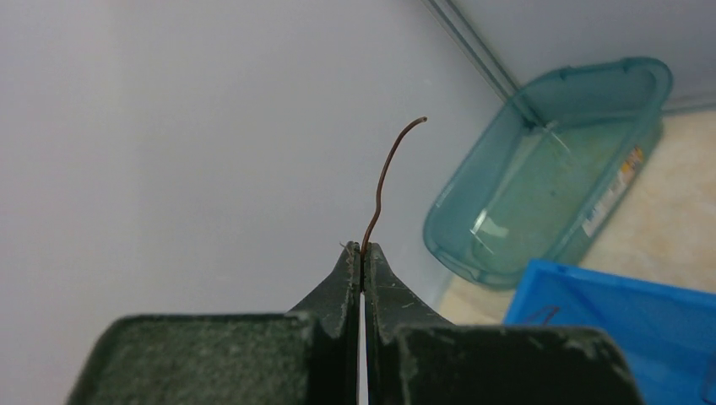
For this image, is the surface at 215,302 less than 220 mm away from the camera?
Nope
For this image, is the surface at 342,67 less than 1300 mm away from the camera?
Yep
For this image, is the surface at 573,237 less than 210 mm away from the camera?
Nope
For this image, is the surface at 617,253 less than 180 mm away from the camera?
Nope
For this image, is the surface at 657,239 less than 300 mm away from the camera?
Nope
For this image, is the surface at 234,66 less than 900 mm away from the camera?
Yep
